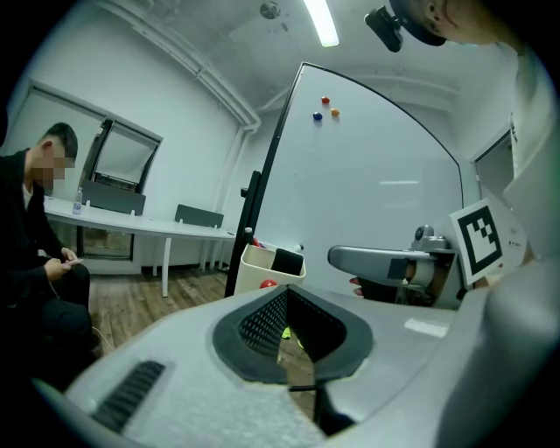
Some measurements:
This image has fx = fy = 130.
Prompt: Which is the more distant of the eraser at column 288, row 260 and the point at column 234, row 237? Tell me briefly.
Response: The point at column 234, row 237.

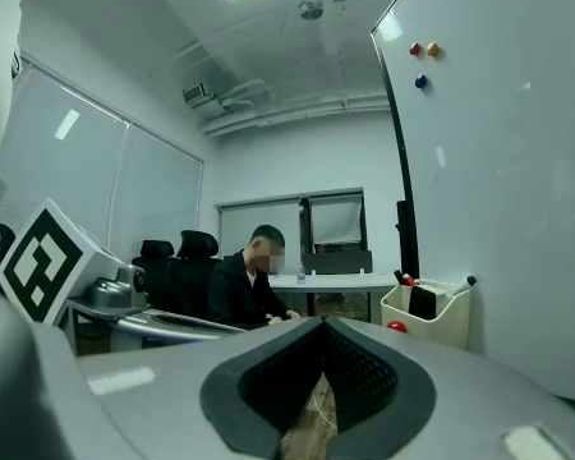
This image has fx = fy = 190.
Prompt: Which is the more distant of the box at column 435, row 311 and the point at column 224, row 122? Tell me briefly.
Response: The point at column 224, row 122.

